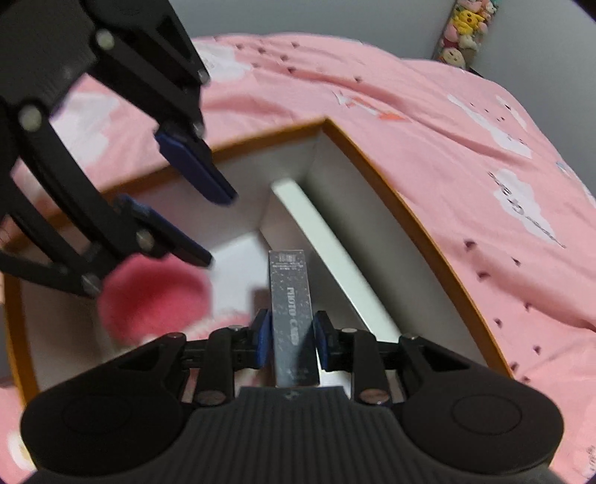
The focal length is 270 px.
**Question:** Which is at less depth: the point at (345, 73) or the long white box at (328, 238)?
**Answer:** Comparing how far the point at (345, 73) and the long white box at (328, 238) are from the camera, the nearer is the long white box at (328, 238).

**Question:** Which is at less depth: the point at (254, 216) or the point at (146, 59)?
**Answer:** Comparing how far the point at (254, 216) and the point at (146, 59) are from the camera, the nearer is the point at (146, 59).

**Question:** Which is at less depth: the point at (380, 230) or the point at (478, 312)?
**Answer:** Comparing how far the point at (380, 230) and the point at (478, 312) are from the camera, the nearer is the point at (478, 312).

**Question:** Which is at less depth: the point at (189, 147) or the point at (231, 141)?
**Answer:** Comparing how far the point at (189, 147) and the point at (231, 141) are from the camera, the nearer is the point at (189, 147).

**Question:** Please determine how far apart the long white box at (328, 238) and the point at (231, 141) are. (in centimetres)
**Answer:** The direct distance between the long white box at (328, 238) and the point at (231, 141) works out to 9.1 centimeters.

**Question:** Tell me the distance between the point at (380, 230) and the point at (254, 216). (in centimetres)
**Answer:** The vector from the point at (380, 230) to the point at (254, 216) has a length of 10.5 centimeters.

